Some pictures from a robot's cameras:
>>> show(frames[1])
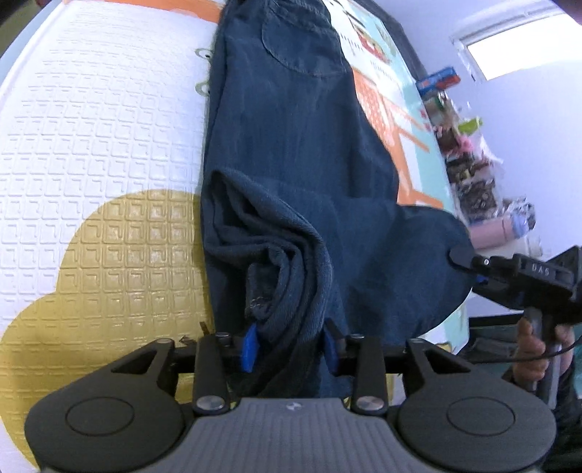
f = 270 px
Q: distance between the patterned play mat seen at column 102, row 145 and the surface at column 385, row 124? roughly 0.435 m
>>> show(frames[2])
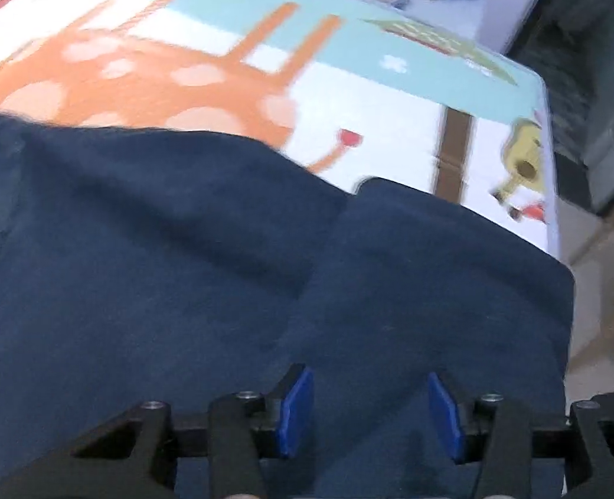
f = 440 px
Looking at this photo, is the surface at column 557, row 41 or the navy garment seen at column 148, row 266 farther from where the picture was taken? the surface at column 557, row 41
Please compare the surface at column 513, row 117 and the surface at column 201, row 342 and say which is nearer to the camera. the surface at column 201, row 342
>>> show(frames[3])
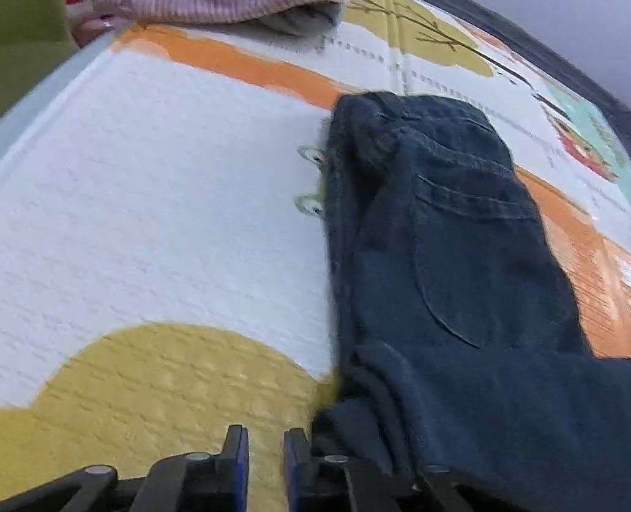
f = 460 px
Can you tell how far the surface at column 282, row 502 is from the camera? roughly 0.195 m
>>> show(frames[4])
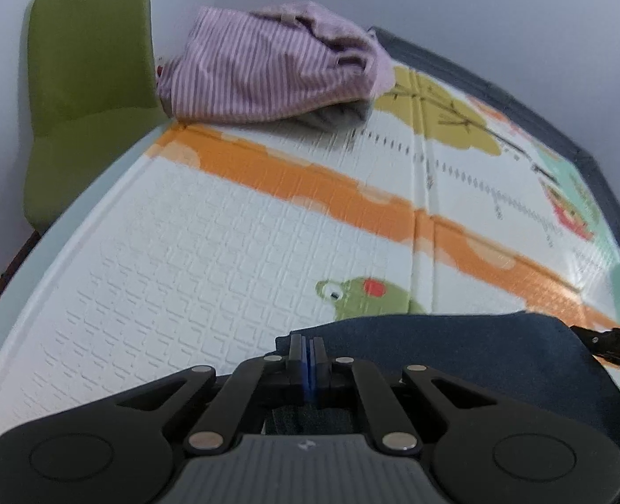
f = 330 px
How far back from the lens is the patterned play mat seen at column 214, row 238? roughly 0.255 m
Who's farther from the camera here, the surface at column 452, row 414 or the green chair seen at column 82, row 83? the green chair seen at column 82, row 83
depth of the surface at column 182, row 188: roughly 0.278 m
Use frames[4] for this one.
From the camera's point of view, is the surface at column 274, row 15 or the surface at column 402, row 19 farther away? the surface at column 402, row 19
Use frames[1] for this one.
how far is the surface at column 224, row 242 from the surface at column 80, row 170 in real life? roughly 0.117 m
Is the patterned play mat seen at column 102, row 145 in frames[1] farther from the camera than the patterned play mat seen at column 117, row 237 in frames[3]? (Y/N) N
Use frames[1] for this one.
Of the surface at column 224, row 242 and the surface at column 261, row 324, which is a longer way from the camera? the surface at column 224, row 242
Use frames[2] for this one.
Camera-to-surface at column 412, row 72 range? roughly 0.435 m
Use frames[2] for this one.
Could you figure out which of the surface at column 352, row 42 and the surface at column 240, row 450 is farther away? the surface at column 352, row 42
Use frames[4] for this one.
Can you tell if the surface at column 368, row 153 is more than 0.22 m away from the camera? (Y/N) Y
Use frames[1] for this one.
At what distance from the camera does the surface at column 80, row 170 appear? roughly 0.137 m
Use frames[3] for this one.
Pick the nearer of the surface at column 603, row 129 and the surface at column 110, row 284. the surface at column 110, row 284
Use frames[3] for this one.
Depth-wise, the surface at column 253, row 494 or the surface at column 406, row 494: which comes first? the surface at column 406, row 494
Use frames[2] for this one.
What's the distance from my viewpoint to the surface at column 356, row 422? roughly 0.209 m
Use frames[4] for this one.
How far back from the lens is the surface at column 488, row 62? roughly 1.227 m
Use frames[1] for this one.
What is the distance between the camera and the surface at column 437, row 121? roughly 0.679 m
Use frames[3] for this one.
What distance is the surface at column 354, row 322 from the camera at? roughly 0.254 m
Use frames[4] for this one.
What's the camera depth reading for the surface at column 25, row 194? roughly 0.582 m
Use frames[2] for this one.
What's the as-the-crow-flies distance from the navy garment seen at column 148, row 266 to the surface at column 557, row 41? roughly 3.114 m
